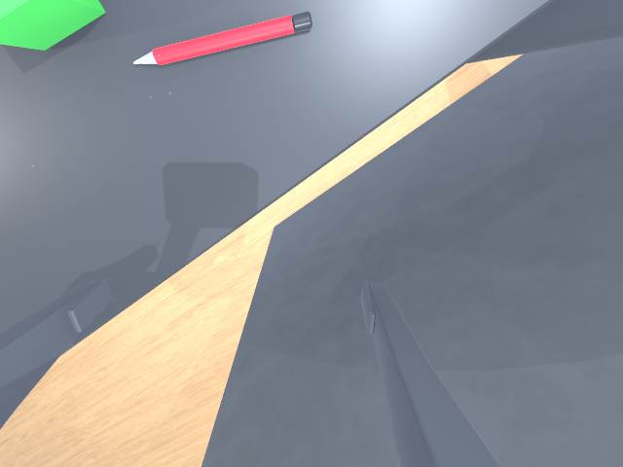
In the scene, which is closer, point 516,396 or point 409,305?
point 516,396

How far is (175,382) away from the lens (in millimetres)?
1615

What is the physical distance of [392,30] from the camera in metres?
0.158

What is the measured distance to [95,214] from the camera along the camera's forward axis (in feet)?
0.673

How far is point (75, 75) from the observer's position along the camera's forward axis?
0.169 meters

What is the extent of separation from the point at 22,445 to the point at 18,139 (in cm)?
272.0

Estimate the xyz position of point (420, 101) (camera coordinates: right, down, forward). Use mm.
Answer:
(362, -440, 1006)

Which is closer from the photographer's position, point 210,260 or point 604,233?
point 604,233

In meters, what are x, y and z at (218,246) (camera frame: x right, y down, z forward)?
(-0.386, 0.055, 1.253)

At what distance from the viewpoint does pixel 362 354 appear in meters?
0.414

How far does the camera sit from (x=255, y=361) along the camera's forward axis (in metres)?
0.562

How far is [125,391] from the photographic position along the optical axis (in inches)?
65.01

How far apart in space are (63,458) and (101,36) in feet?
9.145

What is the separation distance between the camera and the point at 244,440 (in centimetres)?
42.8

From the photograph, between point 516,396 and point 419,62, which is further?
point 516,396

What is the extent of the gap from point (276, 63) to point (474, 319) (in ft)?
1.110

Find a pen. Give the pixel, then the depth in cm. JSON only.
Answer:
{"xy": [229, 39], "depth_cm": 15.4}

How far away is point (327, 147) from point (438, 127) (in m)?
0.858
